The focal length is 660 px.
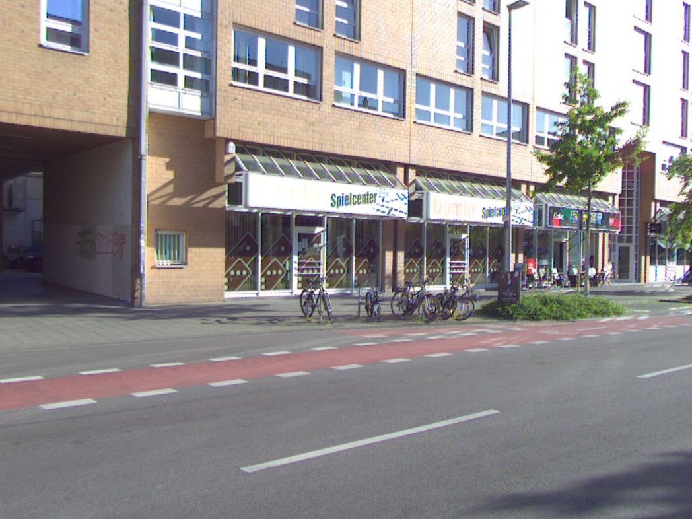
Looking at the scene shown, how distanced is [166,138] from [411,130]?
933cm

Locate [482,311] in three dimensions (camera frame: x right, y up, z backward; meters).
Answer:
(3.93, -1.45, -18.87)

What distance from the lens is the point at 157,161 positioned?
60.4 feet

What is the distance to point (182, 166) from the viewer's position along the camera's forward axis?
18912 millimetres

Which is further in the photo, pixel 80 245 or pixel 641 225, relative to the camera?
pixel 641 225

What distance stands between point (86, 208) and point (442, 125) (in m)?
13.1

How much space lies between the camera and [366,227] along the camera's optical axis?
2404 centimetres

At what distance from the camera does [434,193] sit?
24.1 m

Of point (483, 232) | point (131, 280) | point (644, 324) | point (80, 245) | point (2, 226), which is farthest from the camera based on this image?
point (2, 226)

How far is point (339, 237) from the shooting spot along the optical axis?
23.1m

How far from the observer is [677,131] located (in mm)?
38186

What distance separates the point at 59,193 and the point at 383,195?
10998mm

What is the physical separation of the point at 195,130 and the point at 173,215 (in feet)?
8.28

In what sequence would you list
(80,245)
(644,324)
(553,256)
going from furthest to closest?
(553,256) → (80,245) → (644,324)

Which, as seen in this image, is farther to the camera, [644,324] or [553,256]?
[553,256]

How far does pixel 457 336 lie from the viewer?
13136 millimetres

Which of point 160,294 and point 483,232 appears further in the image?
point 483,232

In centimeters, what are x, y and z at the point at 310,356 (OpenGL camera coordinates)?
(-56, -147, -1041)

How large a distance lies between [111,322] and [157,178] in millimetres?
5499

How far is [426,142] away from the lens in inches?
966

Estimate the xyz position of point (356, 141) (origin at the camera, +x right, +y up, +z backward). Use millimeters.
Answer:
(384, 3860, -22266)

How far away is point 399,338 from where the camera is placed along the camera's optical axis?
41.9 ft

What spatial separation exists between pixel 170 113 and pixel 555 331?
11858 mm
